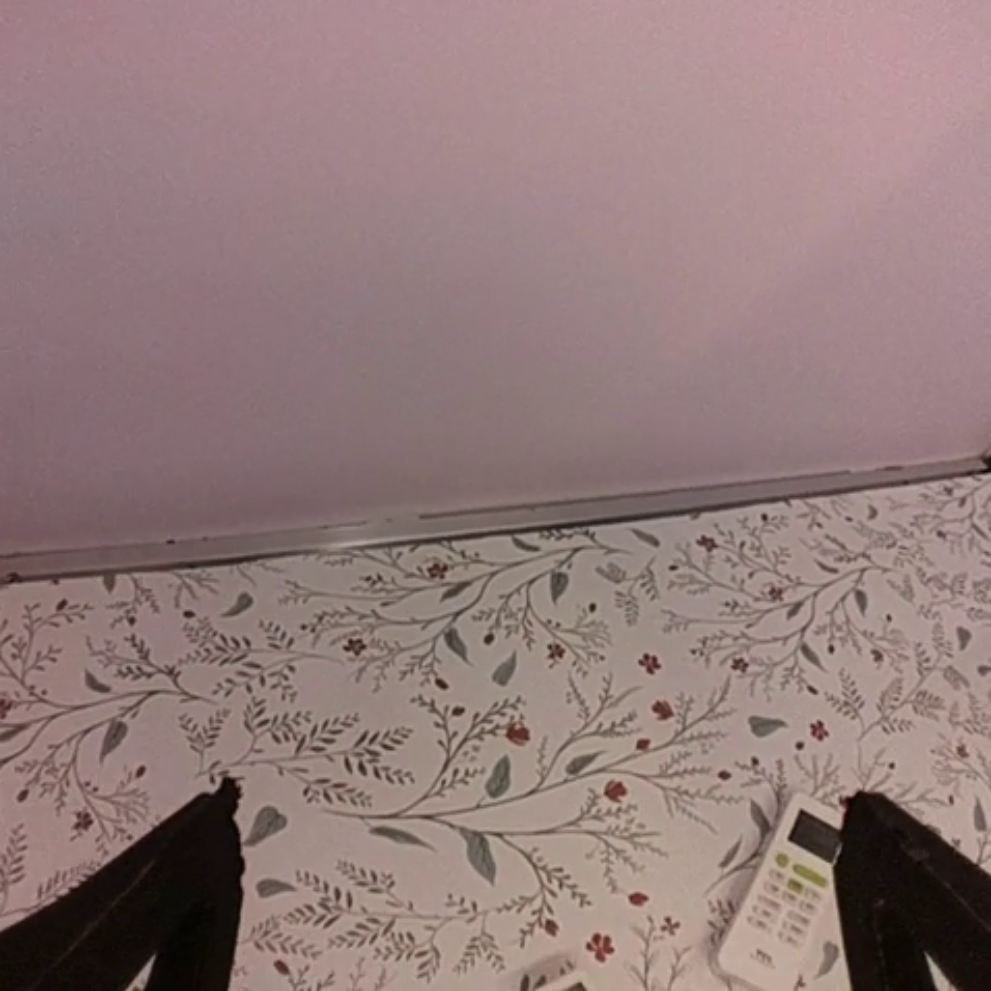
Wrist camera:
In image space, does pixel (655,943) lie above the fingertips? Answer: no
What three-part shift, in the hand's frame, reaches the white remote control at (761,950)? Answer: right: 13.3 centimeters, then down: 31.1 centimeters, then forward: 12.9 centimeters
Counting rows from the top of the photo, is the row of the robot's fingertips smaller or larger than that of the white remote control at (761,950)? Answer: smaller
